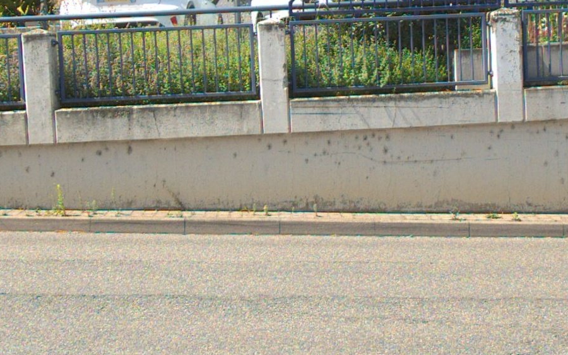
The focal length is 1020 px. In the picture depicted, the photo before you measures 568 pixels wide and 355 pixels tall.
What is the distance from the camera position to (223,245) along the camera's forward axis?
9.94m

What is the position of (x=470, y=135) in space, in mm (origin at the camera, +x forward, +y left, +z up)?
(11182, -2049, 438)

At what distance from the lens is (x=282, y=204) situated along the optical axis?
36.9ft

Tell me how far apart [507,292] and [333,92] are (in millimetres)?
3985

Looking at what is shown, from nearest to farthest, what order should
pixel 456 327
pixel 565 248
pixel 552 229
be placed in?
pixel 456 327 → pixel 565 248 → pixel 552 229

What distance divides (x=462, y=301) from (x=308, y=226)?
344cm

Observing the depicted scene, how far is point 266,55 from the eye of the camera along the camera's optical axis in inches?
432

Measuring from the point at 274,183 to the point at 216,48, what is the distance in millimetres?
1864

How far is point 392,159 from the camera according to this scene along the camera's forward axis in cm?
1120

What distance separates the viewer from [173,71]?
11.3 m

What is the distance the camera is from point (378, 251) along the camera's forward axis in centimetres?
975

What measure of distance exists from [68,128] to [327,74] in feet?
9.46

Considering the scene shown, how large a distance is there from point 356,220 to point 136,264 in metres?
2.85

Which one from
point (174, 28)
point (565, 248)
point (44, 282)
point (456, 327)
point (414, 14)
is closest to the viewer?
point (456, 327)

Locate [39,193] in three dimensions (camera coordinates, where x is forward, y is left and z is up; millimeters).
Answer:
(11268, 2690, -163)

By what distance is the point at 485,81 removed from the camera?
11.2 m

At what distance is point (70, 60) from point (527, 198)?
17.7ft

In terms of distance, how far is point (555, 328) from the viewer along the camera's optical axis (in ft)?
21.8

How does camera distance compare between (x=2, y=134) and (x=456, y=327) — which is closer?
(x=456, y=327)

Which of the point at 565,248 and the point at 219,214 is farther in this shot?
the point at 219,214

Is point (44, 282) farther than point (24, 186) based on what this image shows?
No

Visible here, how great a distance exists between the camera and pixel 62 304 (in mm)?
7201

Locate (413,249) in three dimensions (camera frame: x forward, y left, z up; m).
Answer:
(9.84, -1.24, -0.65)
